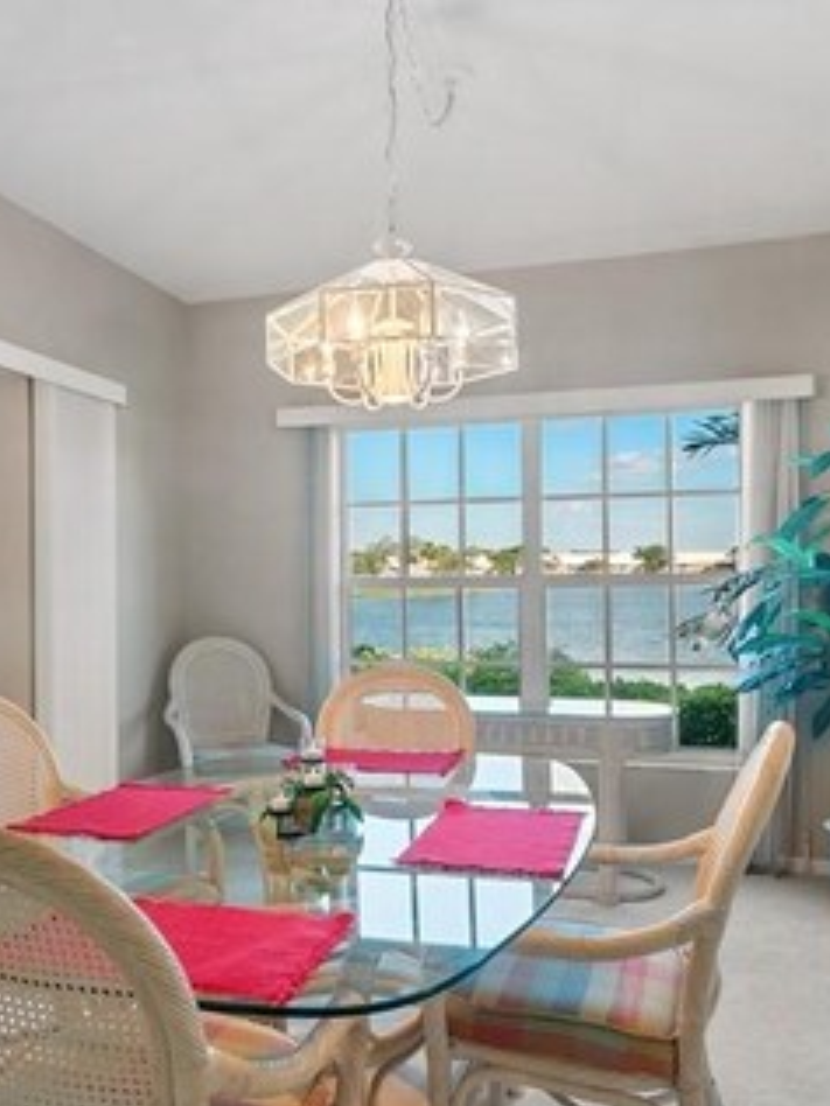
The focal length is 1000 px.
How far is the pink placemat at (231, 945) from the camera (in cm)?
154.6
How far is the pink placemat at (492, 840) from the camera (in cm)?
206.6
